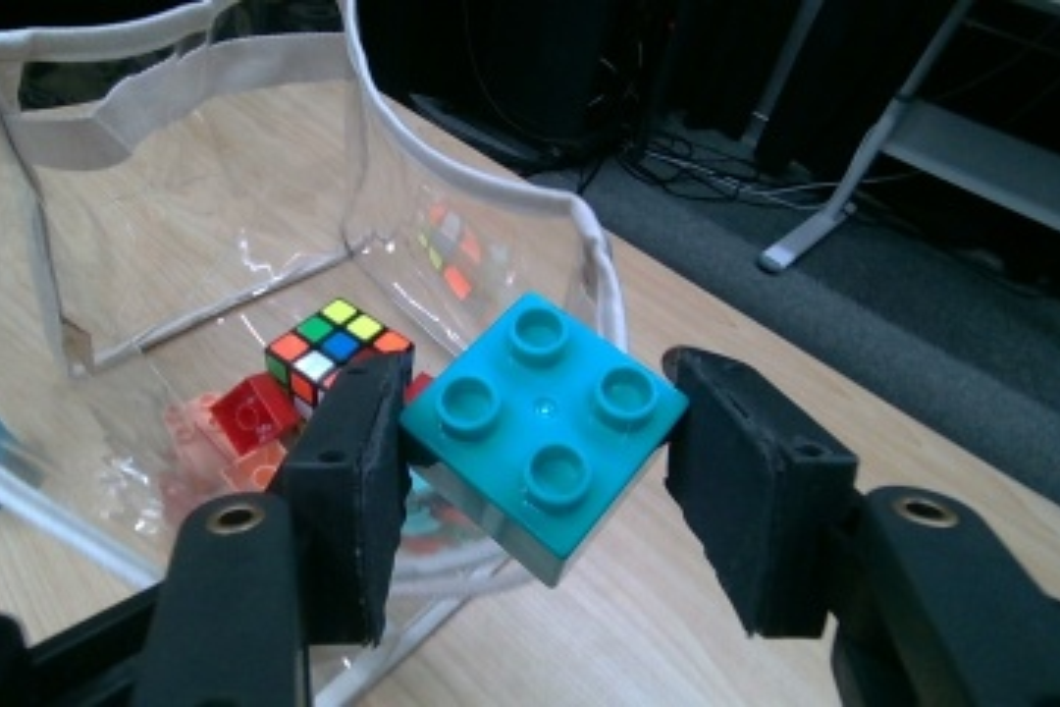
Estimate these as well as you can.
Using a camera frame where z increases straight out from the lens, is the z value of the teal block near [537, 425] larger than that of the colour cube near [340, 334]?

no

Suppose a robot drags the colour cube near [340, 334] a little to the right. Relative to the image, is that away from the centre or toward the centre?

toward the centre

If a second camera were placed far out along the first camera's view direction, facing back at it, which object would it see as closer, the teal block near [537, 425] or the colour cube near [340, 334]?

the colour cube

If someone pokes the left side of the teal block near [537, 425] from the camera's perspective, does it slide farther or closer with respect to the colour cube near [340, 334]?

farther

